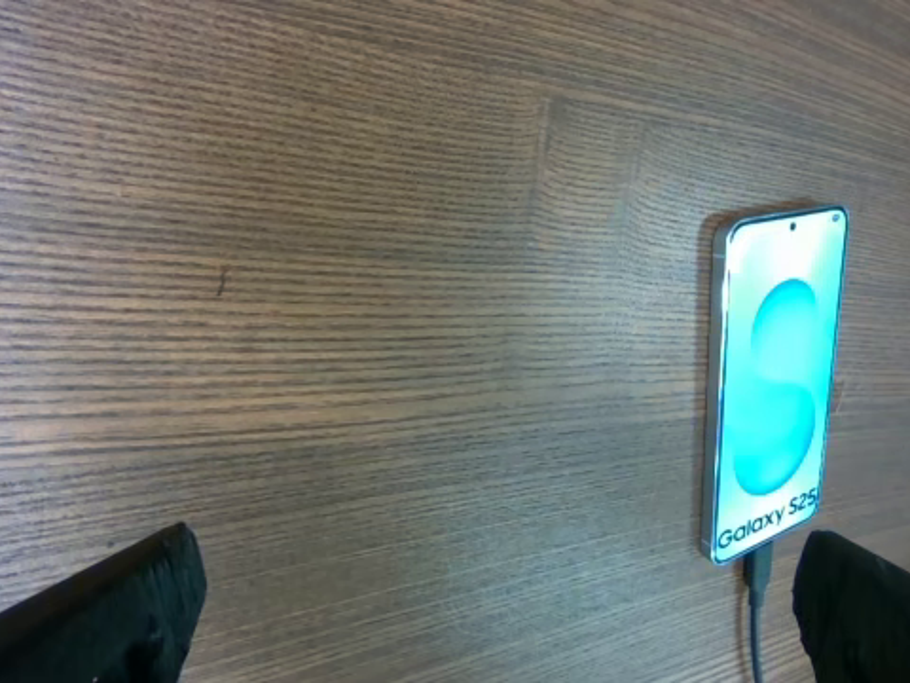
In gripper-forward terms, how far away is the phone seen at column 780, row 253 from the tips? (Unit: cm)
Still 15.2 cm.
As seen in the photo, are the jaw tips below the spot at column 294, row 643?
No.
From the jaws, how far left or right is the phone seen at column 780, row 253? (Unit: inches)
My estimate is 4.0 in to the right.
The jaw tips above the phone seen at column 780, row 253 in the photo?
No.
